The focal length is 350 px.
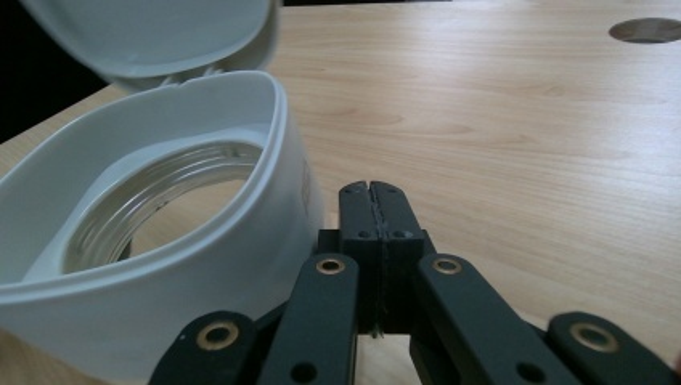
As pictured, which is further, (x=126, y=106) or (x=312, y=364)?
(x=126, y=106)

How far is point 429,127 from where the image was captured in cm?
23.9

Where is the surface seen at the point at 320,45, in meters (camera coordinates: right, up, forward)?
(-0.022, 0.167, 0.398)

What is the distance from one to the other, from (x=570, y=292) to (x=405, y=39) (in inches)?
11.72

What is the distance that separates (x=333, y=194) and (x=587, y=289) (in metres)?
0.131

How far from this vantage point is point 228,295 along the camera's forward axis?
0.081m

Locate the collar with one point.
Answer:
[163, 241]

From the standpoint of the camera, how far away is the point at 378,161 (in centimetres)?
22.5

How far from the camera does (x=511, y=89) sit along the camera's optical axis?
25.2 centimetres

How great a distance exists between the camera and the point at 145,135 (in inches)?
6.00

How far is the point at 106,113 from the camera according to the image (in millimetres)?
136

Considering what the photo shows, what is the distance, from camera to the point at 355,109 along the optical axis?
278mm

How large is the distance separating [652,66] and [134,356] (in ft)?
1.077

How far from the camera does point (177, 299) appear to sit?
0.073 meters

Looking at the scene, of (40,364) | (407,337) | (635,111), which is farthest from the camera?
(635,111)

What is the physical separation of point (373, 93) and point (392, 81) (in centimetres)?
2.4

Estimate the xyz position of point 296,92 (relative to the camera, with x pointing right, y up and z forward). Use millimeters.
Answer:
(-40, 92, 322)

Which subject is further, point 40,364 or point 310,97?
point 310,97
